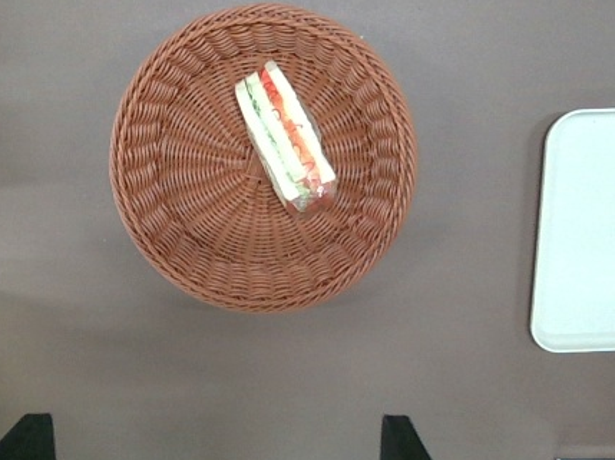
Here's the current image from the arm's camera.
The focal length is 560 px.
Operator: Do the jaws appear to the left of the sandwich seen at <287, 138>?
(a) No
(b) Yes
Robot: (b) Yes
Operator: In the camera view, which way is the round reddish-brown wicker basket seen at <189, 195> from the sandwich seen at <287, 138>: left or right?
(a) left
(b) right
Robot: (a) left
